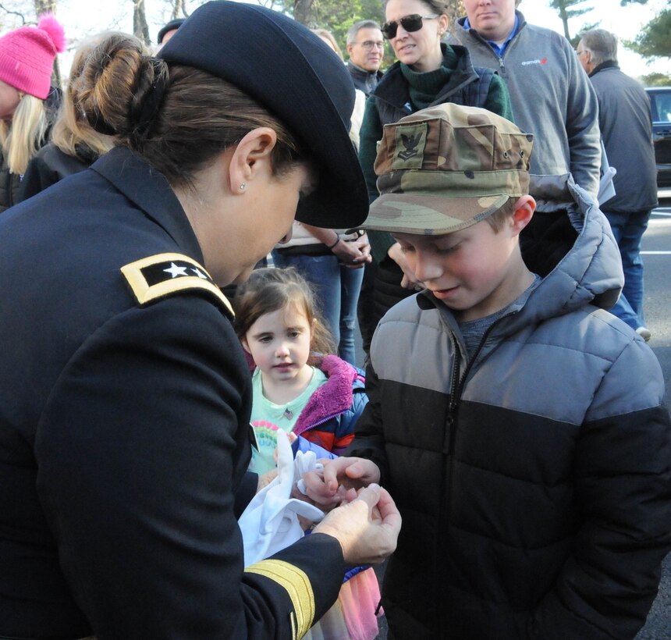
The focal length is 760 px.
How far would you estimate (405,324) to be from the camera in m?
1.97

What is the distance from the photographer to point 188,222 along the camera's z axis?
4.04 ft

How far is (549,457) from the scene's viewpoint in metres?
1.63

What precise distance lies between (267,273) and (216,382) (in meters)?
2.16

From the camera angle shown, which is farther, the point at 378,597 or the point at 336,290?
the point at 336,290

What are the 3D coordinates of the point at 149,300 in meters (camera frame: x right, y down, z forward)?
(-0.24, -0.03, 0.98)

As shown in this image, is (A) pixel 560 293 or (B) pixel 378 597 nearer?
(A) pixel 560 293

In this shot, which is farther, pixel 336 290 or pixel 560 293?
pixel 336 290

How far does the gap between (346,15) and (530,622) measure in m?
31.2

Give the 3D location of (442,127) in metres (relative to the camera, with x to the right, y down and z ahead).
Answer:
(0.24, -0.43, 1.71)

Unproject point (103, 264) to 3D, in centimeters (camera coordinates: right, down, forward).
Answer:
(-31, -7, 103)

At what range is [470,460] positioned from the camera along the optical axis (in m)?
1.74

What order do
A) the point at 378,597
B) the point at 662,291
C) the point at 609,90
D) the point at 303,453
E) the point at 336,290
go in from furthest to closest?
the point at 662,291 > the point at 609,90 > the point at 336,290 > the point at 378,597 > the point at 303,453

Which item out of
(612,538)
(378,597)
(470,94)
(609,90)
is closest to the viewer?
(612,538)

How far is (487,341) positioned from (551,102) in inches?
81.7

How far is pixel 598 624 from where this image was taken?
158 centimetres

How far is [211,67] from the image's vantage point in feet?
3.97

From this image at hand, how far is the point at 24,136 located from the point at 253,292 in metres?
1.33

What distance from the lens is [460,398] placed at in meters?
1.77

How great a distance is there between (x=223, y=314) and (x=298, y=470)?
3.03ft

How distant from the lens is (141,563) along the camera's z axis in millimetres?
972

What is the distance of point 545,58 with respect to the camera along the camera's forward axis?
3.46m

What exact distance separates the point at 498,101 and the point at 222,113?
217 centimetres
